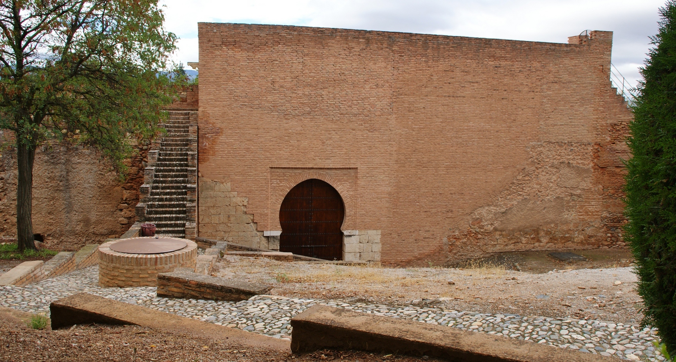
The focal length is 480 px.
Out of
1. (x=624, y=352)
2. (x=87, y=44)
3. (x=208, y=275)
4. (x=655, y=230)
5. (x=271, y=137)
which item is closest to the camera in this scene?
(x=655, y=230)

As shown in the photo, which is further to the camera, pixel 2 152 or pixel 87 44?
pixel 2 152

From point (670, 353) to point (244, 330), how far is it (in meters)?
3.45

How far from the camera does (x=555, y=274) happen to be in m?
8.93

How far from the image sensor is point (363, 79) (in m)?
13.6

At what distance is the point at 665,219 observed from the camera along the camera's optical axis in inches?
123

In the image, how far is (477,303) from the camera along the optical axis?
6086 mm

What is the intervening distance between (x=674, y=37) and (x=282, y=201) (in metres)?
11.2

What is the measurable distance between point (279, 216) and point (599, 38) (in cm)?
1129

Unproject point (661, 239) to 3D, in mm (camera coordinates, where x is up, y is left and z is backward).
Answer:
(-385, -2129, -3158)

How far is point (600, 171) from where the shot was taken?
15344 mm

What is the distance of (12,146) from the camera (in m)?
12.8

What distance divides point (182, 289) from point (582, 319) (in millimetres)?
4638

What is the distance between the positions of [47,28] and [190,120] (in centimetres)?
488

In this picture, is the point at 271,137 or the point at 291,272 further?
the point at 271,137

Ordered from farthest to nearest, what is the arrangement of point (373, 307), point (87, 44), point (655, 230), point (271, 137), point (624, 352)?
point (271, 137) > point (87, 44) > point (373, 307) > point (624, 352) > point (655, 230)

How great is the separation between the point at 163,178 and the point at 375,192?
19.0 feet

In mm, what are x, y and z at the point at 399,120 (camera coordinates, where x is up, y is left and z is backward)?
(1739, -1788, -13859)

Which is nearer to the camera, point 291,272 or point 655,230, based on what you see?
point 655,230

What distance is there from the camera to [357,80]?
44.4ft

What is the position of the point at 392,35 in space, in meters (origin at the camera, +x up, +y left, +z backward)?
(4.15, -1.56, -13.67)

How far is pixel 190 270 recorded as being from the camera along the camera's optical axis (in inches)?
277

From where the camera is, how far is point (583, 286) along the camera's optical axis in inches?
281
